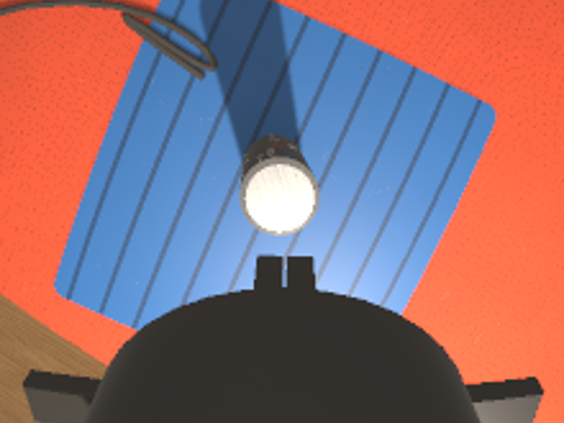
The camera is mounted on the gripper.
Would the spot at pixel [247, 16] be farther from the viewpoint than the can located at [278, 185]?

yes

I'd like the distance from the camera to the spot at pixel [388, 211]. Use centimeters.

49.6 cm

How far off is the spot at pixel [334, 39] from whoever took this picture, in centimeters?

45.4 cm

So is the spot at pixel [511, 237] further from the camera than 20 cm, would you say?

yes

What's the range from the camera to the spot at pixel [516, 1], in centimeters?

45.1 cm

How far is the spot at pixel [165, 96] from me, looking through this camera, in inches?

18.1 in

